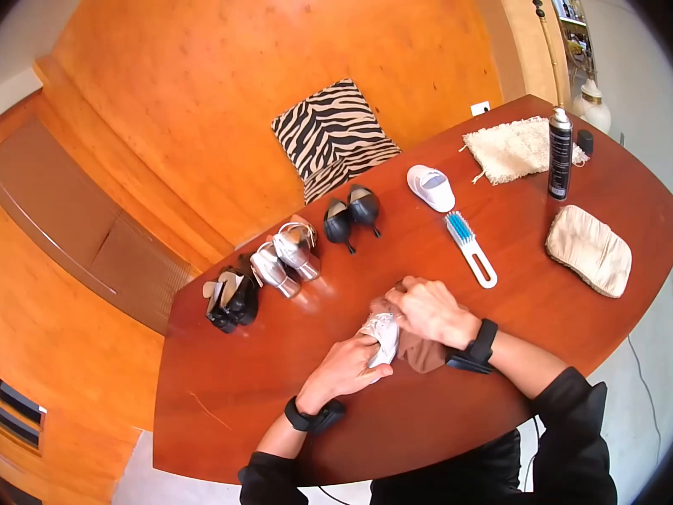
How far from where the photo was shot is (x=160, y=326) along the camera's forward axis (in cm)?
150.0

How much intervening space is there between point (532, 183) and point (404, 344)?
448mm

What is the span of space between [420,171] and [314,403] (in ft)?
1.730

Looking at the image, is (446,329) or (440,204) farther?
(440,204)

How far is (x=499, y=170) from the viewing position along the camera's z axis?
495mm

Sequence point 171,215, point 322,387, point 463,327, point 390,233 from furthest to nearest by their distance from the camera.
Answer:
point 171,215, point 390,233, point 322,387, point 463,327

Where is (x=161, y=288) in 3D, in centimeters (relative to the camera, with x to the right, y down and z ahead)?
(-131.4, 26.8, 160.5)

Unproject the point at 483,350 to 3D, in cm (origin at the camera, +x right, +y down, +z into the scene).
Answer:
(17.6, 11.4, 25.3)

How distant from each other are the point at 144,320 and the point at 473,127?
2.061 meters

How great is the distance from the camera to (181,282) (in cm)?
183.4

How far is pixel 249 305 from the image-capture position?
0.608 meters

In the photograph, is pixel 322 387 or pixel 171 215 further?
pixel 171 215

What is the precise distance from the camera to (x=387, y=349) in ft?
1.188

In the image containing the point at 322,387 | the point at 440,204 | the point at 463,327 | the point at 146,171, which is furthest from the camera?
the point at 146,171

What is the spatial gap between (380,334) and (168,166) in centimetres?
183.0

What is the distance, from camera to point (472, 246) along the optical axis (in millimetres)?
435

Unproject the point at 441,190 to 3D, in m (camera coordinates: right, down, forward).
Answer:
(0.223, -0.129, 0.503)

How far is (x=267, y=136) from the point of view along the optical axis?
1608 mm

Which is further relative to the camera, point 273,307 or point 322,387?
point 273,307

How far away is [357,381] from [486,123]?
2.464 ft

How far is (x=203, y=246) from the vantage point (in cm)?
195.6

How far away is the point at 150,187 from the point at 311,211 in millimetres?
1537

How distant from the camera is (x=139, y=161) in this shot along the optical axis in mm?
1415
